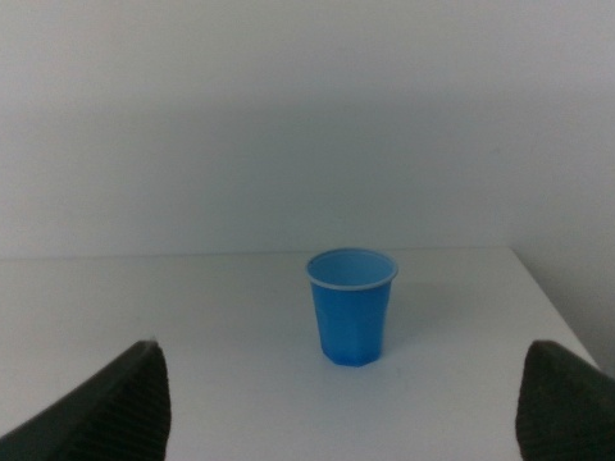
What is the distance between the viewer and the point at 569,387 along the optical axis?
0.10 meters

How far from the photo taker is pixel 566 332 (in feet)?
1.61

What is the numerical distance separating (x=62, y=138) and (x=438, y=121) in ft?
1.31

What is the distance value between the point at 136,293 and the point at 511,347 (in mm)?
363

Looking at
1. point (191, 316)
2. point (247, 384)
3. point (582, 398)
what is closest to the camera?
point (582, 398)

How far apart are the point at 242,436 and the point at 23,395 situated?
0.18 m

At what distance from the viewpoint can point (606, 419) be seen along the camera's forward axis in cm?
8.7

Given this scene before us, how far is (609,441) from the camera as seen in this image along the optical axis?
0.284ft

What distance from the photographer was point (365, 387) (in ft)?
1.41

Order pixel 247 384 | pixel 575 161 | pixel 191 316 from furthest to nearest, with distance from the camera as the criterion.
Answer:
1. pixel 575 161
2. pixel 191 316
3. pixel 247 384

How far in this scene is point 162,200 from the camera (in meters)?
0.64

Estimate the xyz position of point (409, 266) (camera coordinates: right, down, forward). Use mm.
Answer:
(110, 40, 627)

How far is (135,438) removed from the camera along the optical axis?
0.10m

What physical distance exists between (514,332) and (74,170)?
0.47m

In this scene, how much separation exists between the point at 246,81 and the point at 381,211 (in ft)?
0.66

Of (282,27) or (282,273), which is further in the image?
(282,273)

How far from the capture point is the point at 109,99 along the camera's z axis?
0.60 meters

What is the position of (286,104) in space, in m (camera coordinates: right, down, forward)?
(-0.022, -0.131, 0.600)

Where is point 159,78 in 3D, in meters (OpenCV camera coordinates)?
(-0.151, -0.155, 0.591)

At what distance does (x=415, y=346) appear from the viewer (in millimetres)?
480

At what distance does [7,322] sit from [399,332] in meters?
0.36

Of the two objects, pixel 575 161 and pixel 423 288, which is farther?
pixel 575 161

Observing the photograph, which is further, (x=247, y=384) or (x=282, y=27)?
(x=282, y=27)
